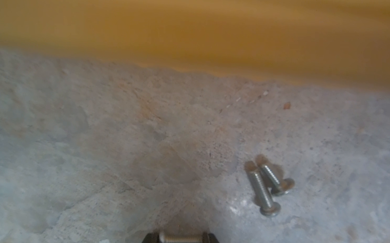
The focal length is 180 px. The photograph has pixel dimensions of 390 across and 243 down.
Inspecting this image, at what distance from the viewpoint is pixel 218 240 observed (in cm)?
8.6

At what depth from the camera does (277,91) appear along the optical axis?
0.275ft

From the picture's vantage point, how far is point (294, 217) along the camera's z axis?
8.9cm

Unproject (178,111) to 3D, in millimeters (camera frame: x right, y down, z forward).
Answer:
(-8, -4, 81)

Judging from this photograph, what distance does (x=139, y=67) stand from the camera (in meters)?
0.079

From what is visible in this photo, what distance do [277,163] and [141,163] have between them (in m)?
0.065

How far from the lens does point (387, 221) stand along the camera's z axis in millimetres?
93

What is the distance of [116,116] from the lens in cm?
7.9

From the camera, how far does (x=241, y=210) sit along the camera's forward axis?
8.7 cm

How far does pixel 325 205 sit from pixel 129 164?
0.099 m

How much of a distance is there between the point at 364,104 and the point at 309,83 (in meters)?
0.027

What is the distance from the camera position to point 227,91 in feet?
0.270

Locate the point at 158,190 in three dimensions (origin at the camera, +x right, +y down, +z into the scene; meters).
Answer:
(-0.018, 0.032, 0.083)

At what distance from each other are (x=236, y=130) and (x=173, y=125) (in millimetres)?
29

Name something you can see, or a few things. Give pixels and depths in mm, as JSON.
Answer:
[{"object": "single screw", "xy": [182, 239], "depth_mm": 84}]
